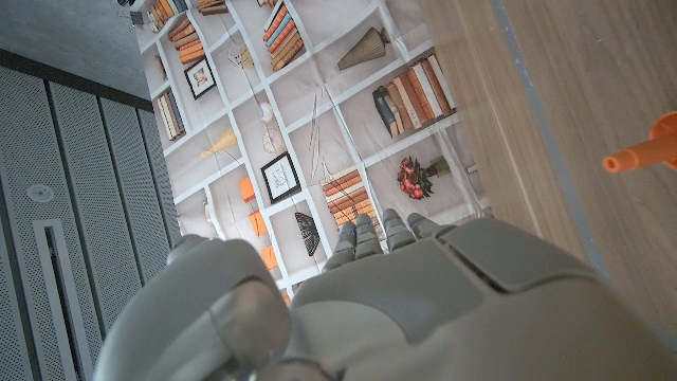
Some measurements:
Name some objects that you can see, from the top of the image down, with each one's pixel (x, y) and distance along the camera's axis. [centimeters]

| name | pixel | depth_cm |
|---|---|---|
| orange plastic object | [245, 186] | 69.7 |
| orange plastic object | [258, 224] | 67.7 |
| orange plastic object | [269, 257] | 66.3 |

